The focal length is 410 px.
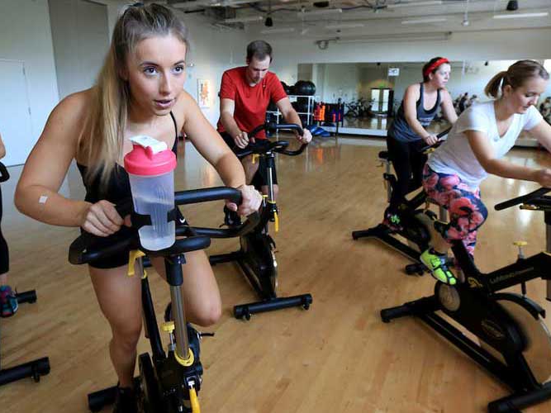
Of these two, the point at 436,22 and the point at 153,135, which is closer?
the point at 153,135

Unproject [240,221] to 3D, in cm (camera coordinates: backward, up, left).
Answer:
(-346, -13, 30)

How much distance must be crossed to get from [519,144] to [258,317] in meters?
11.3

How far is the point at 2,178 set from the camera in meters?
2.01

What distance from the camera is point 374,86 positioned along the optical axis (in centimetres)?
1405

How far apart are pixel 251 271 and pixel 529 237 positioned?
291 centimetres

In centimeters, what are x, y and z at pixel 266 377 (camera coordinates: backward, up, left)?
(-205, -86, 5)

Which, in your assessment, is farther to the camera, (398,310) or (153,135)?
(398,310)

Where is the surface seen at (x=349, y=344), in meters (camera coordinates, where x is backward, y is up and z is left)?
(-2.33, -0.78, -0.42)

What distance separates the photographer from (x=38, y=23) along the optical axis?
8.00 meters

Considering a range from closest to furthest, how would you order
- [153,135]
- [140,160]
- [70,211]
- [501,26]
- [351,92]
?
1. [140,160]
2. [70,211]
3. [153,135]
4. [501,26]
5. [351,92]

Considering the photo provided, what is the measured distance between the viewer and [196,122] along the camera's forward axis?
146cm

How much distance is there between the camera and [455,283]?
2296mm

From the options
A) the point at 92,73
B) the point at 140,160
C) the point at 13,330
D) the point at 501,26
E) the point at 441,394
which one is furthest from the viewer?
the point at 501,26

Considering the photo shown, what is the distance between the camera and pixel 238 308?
2.58 meters

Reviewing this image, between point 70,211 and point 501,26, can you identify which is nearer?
point 70,211

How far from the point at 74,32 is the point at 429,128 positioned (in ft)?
33.1

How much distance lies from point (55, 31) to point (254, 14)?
6721 millimetres

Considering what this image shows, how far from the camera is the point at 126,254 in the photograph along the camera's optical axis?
136cm

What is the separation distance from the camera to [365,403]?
1.89 meters

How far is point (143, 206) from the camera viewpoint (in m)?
0.83

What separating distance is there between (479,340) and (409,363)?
1.32 ft

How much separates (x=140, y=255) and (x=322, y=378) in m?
1.36
